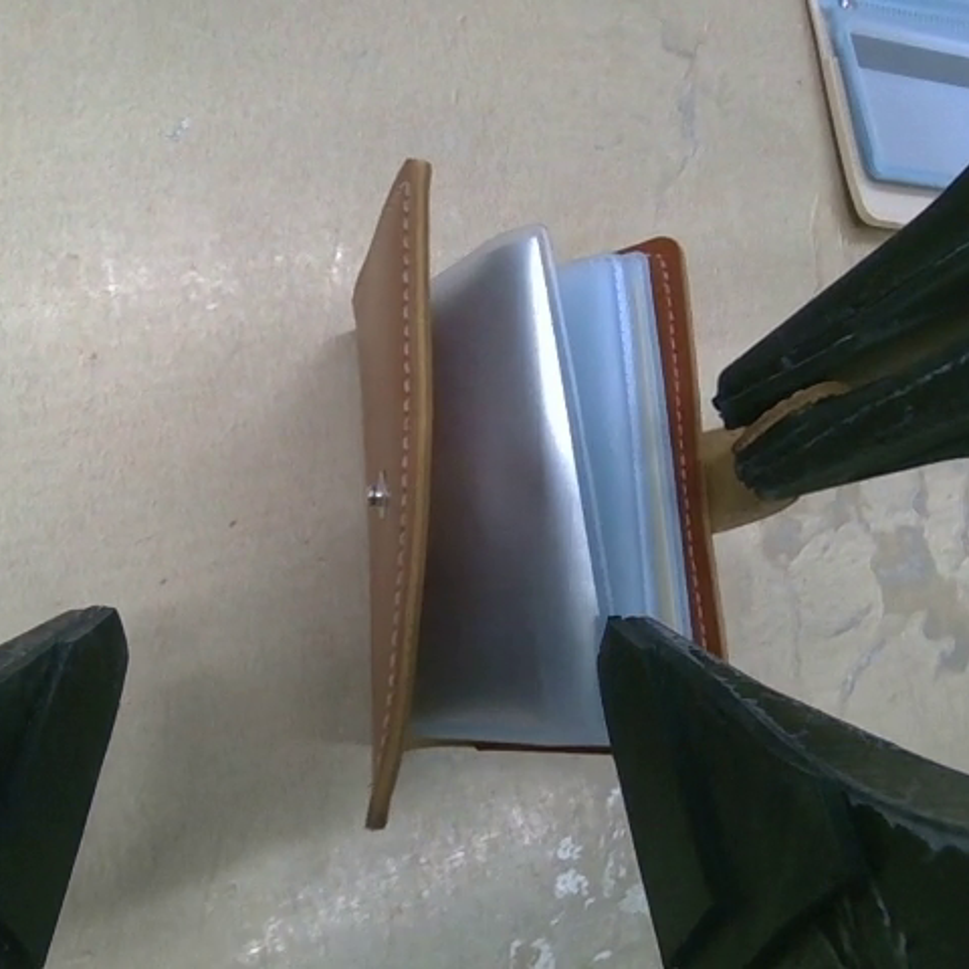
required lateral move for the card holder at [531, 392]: right
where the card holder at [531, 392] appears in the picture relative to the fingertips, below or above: above
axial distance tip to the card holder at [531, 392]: 3.9 centimetres
